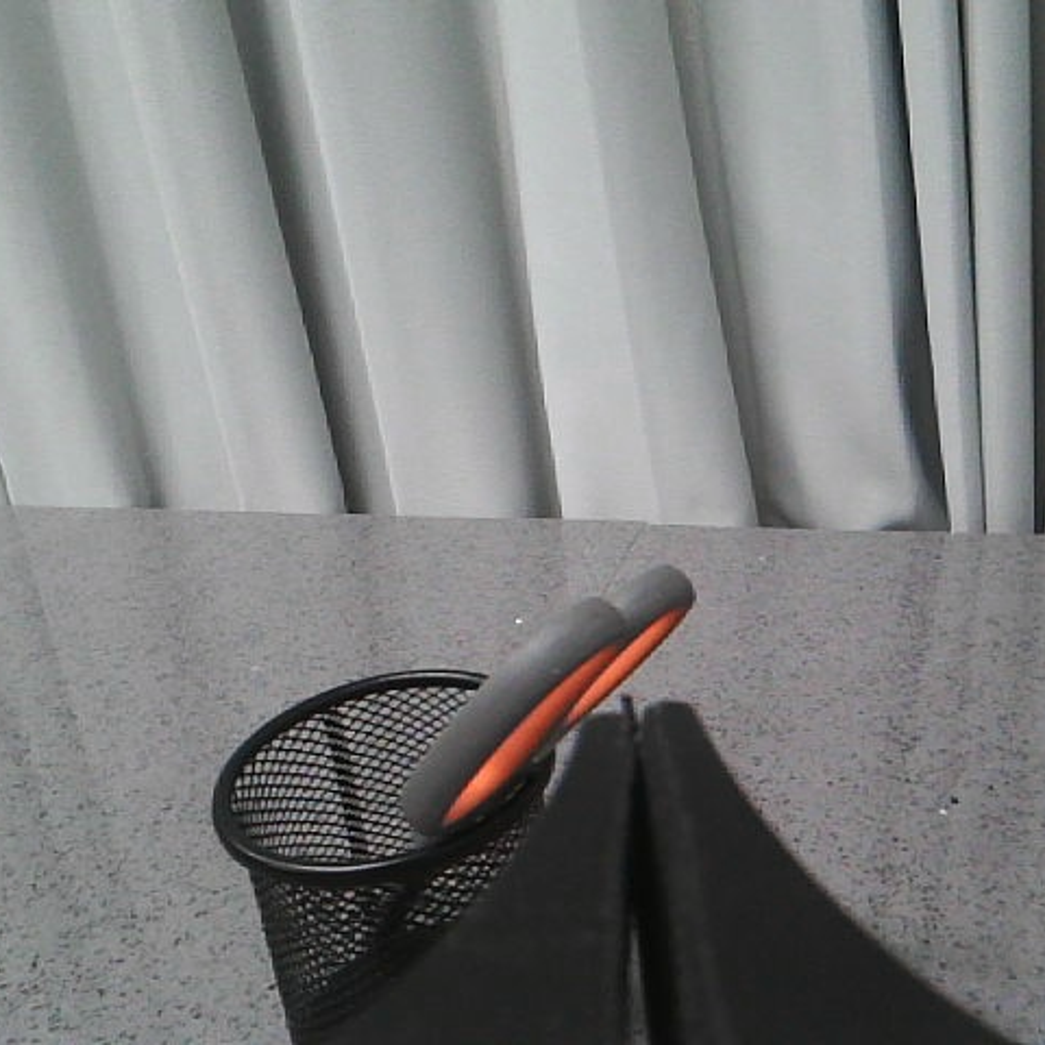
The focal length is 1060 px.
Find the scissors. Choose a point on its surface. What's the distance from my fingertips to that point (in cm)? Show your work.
Where the fingertips would meet: at (647, 789), depth ≈ 11.7 cm
Scissors: at (582, 652), depth ≈ 19.9 cm
Forward = object depth − fingertip depth = 19.9 − 11.7 = 8.2 cm
Right of the fingertips ≈ -1.2 cm
Down from the fingertips ≈ -0.3 cm
Distance = √(forward² + right² + down²) = √(8.2² + (-1.2)² + (-0.3)²) = 8.3 cm
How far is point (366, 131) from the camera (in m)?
0.61
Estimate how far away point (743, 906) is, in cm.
7.5
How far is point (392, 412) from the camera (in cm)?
68.4
